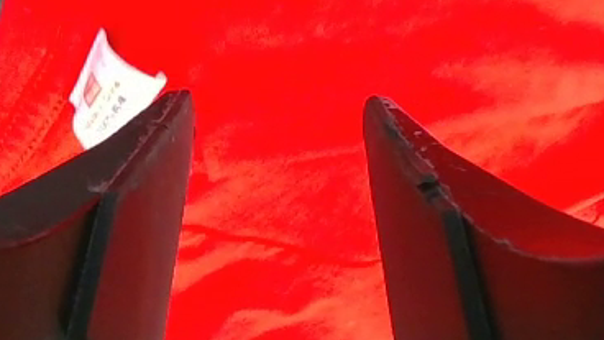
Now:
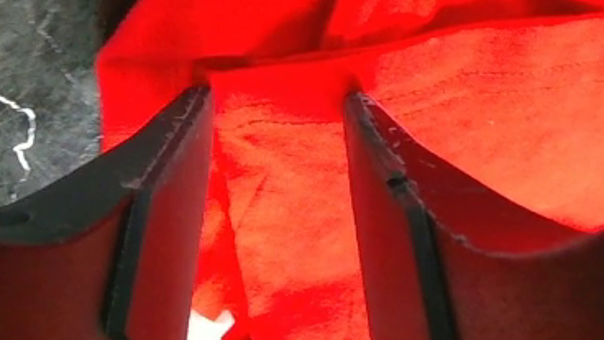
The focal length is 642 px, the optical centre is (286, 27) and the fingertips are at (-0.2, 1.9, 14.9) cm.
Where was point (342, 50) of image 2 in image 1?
out of view
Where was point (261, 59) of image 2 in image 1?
out of view
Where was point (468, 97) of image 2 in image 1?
out of view
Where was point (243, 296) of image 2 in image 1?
[185, 63]
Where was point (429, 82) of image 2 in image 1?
out of view
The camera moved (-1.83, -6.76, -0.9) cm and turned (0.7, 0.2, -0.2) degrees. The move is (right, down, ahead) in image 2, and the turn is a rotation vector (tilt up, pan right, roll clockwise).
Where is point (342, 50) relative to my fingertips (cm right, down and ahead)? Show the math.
In image 1: out of view, so can't triangulate
Depth by eye ≈ 14.4 cm
Right of the camera = (x − centre x) × depth / focal length = (342 − 286) × 14.4 / 642 = 1.3 cm
Down from the camera = (y − centre y) × depth / focal length = (50 − 27) × 14.4 / 642 = 0.5 cm
From the fingertips = (right, down, depth) − fingertips = (1.3, 0.5, 14.4) − (-0.2, 1.9, 14.9) = (1.5, -1.4, -0.5) cm
Between the fingers? maybe
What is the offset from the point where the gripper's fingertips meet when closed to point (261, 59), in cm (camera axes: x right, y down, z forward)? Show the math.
In image 1: out of view, so can't triangulate
Depth by eye ≈ 14.3 cm
Right of the camera = (x − centre x) × depth / focal length = (261 − 286) × 14.3 / 642 = -0.6 cm
Down from the camera = (y − centre y) × depth / focal length = (59 − 27) × 14.3 / 642 = 0.7 cm
From the fingertips = (right, down, depth) − fingertips = (-0.6, 0.7, 14.3) − (-0.2, 1.9, 14.9) = (-0.4, -1.2, -0.6) cm
Between the fingers? maybe
